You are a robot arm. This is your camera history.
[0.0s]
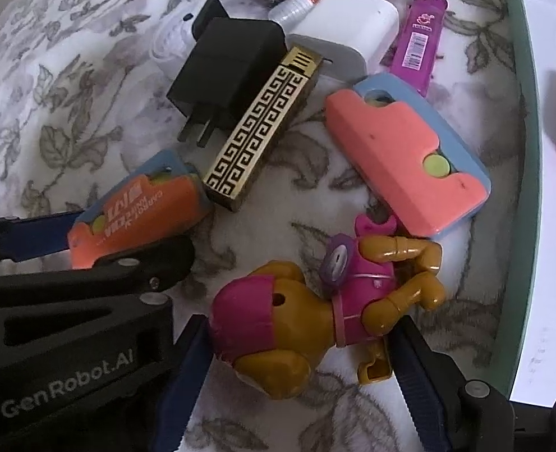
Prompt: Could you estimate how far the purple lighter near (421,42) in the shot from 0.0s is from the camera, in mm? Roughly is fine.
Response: roughly 140 mm

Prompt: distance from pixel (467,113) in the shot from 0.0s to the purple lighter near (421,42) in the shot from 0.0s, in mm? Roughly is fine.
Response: roughly 42 mm

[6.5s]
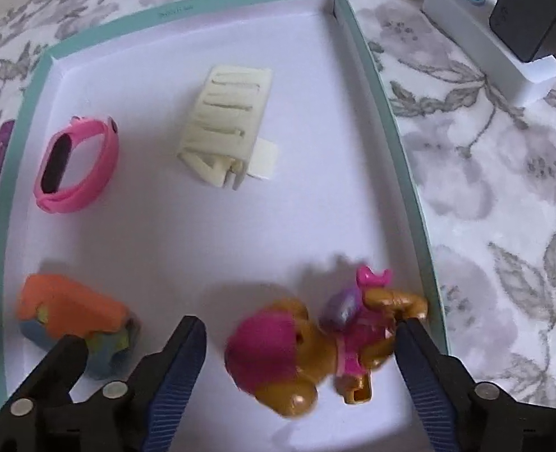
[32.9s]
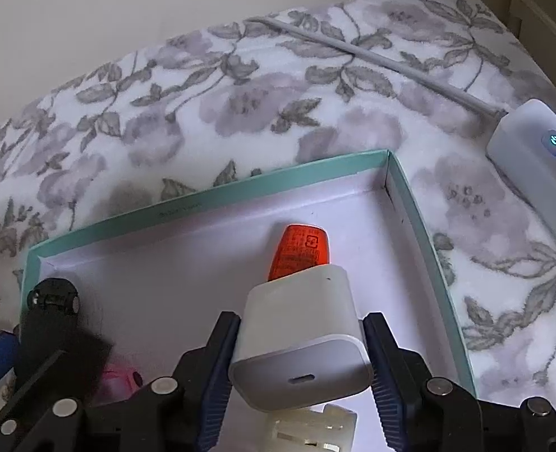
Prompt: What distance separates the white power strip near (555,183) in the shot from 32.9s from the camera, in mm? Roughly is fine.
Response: roughly 142 mm

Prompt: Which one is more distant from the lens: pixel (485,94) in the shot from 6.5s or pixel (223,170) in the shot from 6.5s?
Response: pixel (485,94) in the shot from 6.5s

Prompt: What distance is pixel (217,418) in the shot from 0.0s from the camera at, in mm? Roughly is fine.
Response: roughly 122 mm

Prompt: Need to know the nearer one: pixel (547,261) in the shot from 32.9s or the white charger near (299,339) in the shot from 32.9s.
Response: the white charger near (299,339) in the shot from 32.9s

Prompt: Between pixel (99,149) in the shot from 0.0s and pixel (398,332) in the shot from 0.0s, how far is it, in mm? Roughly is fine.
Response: roughly 186 mm

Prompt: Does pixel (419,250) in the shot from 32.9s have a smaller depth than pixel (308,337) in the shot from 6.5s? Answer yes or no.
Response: no

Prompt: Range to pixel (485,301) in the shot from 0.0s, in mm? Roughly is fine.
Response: roughly 110 mm

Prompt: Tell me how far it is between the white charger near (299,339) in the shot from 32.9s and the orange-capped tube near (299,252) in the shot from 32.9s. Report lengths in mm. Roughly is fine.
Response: roughly 69 mm

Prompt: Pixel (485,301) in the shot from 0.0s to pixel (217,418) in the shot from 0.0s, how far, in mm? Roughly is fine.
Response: roughly 114 mm

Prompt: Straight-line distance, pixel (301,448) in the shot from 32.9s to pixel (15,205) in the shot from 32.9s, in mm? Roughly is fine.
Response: roughly 299 mm

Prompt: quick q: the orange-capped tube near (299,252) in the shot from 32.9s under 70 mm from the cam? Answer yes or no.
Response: no

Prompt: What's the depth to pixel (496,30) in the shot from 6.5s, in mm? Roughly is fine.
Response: roughly 166 mm

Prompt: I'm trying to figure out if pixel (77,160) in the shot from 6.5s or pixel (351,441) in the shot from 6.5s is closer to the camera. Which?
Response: pixel (351,441) in the shot from 6.5s

